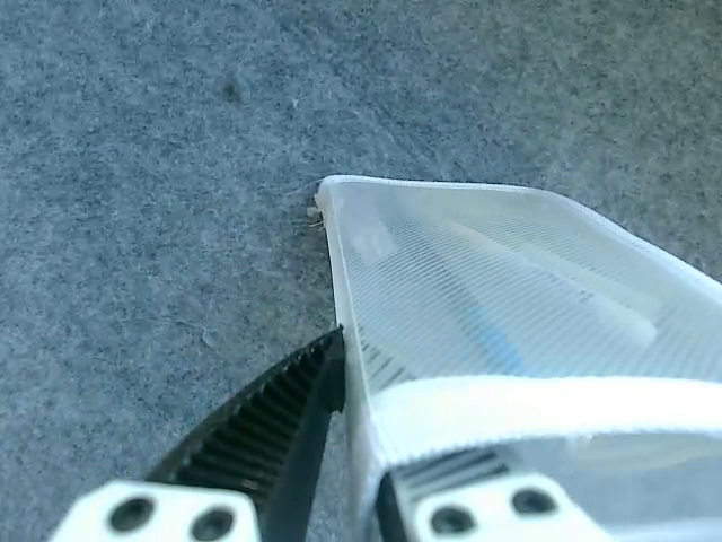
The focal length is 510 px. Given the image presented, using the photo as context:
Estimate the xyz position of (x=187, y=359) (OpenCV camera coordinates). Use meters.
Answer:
(-0.087, 0.045, 0.260)

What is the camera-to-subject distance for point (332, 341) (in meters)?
0.141

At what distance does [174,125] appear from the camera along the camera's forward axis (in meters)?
0.269

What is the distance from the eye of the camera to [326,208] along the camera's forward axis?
25.1cm

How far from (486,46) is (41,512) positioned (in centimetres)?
33.4

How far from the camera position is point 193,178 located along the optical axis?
0.267 meters

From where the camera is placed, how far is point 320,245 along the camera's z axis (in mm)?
270

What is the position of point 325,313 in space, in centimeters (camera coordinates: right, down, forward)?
(-1.8, 2.2, 26.8)

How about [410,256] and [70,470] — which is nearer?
[410,256]

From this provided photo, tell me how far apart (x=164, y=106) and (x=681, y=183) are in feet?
0.944

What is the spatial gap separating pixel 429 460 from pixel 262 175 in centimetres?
20.9

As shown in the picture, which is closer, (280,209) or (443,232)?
(443,232)

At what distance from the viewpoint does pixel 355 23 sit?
0.280 m

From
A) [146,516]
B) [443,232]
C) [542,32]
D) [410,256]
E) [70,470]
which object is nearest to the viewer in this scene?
[146,516]

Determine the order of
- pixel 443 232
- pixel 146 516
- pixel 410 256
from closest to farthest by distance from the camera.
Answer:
pixel 146 516 < pixel 410 256 < pixel 443 232

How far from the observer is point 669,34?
29.5 centimetres

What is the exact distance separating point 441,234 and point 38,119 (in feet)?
0.702

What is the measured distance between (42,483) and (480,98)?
0.300 meters

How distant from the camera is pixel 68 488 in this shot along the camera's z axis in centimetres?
25.0

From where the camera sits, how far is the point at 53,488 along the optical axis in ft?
0.820

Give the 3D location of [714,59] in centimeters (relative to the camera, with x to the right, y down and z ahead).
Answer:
(20.8, -12.4, 29.7)

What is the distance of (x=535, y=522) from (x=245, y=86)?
0.840ft
